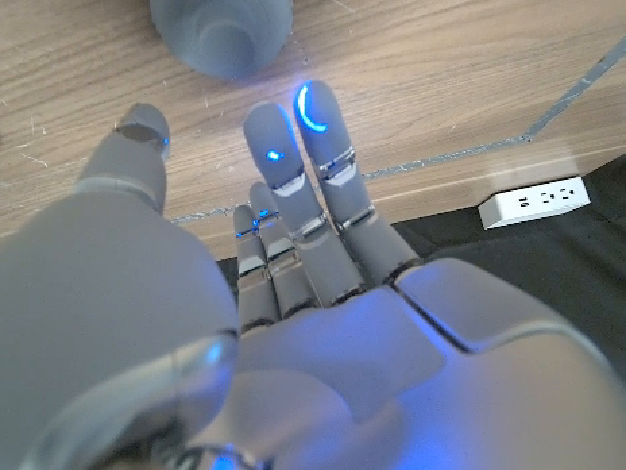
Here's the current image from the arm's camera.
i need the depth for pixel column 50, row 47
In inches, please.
5.5 inches
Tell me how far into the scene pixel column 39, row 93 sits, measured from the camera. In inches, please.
6.3 inches
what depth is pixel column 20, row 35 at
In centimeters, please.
13.1 centimeters
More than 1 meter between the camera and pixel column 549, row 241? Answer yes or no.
no
